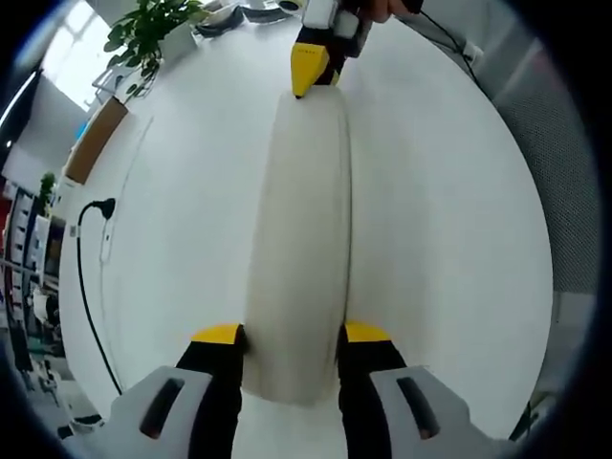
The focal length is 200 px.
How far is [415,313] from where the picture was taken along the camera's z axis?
0.366 ft

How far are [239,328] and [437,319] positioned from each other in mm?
128

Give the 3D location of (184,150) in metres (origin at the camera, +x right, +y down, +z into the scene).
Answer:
(-0.144, -0.101, 0.208)

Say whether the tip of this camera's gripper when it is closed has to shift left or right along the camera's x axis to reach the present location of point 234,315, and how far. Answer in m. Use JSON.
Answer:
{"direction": "left", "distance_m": 0.047}

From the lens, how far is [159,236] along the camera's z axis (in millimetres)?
180

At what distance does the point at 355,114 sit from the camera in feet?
0.536

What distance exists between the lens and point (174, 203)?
7.32 inches

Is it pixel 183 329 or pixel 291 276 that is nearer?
pixel 291 276

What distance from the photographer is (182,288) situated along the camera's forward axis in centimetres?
15.7

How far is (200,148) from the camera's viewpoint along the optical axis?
0.655ft

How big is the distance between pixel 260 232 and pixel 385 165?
0.354ft

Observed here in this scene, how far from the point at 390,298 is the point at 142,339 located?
25.4cm

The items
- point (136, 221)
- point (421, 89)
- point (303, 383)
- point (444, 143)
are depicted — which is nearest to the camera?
point (303, 383)

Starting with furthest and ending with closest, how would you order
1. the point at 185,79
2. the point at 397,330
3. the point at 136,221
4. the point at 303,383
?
the point at 185,79, the point at 136,221, the point at 397,330, the point at 303,383

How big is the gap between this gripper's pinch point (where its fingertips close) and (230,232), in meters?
0.081

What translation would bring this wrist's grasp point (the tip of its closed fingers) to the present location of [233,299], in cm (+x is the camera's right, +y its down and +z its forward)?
(-4.8, 0.1, 1.9)

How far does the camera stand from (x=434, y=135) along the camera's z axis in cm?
14.1

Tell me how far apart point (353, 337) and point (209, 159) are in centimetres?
20.3

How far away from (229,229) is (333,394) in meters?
0.146

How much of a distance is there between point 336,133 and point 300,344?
128 millimetres

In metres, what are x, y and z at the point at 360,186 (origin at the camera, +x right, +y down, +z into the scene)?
(0.045, -0.033, 0.144)

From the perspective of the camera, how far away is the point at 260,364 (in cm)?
9.2

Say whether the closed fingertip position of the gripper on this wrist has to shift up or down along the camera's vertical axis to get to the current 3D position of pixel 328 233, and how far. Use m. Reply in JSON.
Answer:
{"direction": "up", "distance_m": 0.049}

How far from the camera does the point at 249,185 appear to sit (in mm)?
167

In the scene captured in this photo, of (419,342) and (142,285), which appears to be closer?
(419,342)

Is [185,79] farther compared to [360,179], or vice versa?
[185,79]

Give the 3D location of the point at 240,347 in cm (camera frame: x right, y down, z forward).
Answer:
(-3.0, 5.9, 8.8)
